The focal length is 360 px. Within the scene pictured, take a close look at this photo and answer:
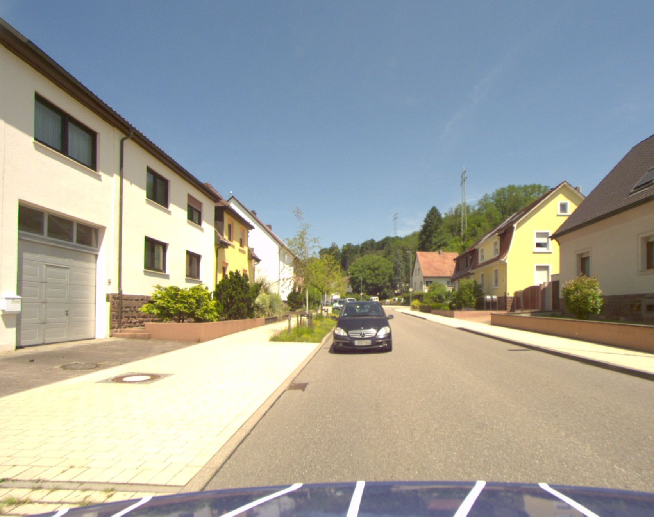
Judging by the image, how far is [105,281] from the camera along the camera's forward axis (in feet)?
40.4

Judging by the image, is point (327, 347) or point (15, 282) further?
point (327, 347)

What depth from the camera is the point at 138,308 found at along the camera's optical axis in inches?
542

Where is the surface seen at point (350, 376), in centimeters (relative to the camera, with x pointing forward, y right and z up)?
(762, 54, -263)

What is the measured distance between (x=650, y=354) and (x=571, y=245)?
11243 millimetres

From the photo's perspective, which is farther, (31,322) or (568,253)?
(568,253)

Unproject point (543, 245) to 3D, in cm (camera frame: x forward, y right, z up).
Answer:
(2899, 1856, 114)

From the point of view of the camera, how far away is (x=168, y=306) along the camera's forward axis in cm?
1307

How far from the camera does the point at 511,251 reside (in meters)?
26.3

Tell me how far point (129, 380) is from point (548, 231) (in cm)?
2873

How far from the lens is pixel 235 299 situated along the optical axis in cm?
1725

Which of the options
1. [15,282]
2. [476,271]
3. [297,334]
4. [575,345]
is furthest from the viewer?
[476,271]

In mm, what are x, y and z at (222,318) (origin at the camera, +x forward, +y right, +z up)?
(17419, -4907, -2932)

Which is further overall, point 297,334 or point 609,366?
point 297,334

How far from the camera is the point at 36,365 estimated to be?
8.20m

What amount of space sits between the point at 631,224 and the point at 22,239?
66.3ft

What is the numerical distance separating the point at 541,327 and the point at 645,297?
12.8 feet

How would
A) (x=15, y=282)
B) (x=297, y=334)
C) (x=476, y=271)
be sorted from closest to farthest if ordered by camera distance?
(x=15, y=282)
(x=297, y=334)
(x=476, y=271)

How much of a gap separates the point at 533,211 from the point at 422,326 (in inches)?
533

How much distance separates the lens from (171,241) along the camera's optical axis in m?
16.4

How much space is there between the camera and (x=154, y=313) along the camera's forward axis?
41.7 ft

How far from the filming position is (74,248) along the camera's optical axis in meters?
11.4

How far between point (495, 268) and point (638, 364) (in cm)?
2305
